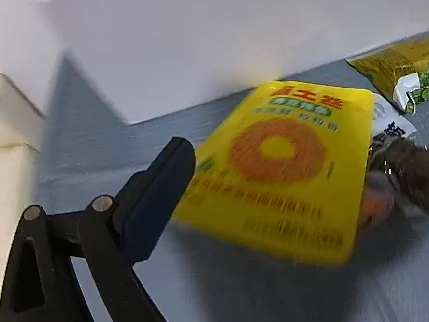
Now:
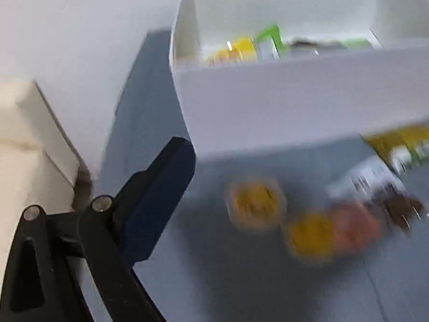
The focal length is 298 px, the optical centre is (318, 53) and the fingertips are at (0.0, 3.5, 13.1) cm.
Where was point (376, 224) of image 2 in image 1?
[379, 200]
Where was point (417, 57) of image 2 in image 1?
out of view
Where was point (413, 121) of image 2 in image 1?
[420, 33]
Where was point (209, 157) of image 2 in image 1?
[142, 116]
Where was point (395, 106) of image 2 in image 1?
[390, 9]
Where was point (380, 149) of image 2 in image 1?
[377, 77]
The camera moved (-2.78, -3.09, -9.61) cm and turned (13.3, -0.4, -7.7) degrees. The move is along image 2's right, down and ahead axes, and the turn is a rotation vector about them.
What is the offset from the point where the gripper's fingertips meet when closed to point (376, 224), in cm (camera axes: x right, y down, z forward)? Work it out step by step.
Match in image 1: (379, 200)
Lens distortion: too large to triangulate
Depth ≈ 21.1 cm
Right of the camera ≈ 4.7 cm
Down from the camera ≈ 14.0 cm
From the fingertips = (right, down, depth) - fingertips = (4.7, 14.0, 21.1) - (0.0, 3.5, 13.1) = (4.7, 10.5, 8.0) cm
Between the fingers? no
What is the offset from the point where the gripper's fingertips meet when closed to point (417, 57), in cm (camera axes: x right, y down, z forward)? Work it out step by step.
Match in image 1: out of view, so can't triangulate
Depth ≈ 26.7 cm
Right of the camera ≈ 9.2 cm
Down from the camera ≈ 0.4 cm
From the fingertips = (right, down, depth) - fingertips = (9.2, 0.4, 26.7) - (0.0, 3.5, 13.1) = (9.2, -3.1, 13.6) cm
Between the fingers? no
